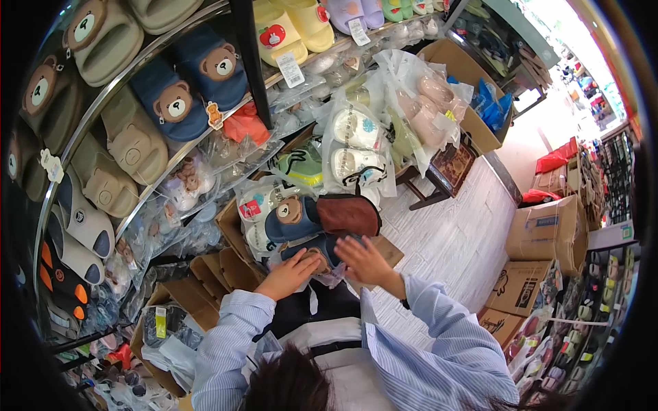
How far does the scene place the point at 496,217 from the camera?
5.029 feet

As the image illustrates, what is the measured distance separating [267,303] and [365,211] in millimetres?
329

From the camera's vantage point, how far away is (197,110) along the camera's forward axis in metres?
0.354

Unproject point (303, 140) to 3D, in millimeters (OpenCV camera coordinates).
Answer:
(-87, -189, 747)

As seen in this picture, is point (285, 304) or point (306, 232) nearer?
point (306, 232)

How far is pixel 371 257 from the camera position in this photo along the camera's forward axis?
48.4 cm

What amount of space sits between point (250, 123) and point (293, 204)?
0.244 m

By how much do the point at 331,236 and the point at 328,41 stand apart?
0.530 m

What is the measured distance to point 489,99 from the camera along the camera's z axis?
3.617 ft

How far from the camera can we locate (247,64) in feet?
1.062

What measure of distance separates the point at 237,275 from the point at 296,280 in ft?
2.198

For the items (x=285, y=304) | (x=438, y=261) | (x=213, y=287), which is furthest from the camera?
(x=438, y=261)

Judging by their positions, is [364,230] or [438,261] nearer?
[364,230]

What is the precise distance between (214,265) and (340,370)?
2.848 feet

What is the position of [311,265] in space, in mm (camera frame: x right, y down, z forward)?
(-39, 172, 480)

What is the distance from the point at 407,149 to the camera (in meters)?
0.676

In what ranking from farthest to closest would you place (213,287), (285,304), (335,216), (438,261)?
(438,261), (213,287), (285,304), (335,216)

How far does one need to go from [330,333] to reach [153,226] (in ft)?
1.944

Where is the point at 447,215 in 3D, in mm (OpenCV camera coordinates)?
(951, 180, 1478)

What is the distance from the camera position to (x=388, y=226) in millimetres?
1378

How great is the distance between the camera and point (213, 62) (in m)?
0.299

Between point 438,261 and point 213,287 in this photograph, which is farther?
point 438,261

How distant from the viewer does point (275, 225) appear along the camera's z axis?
55.1 cm
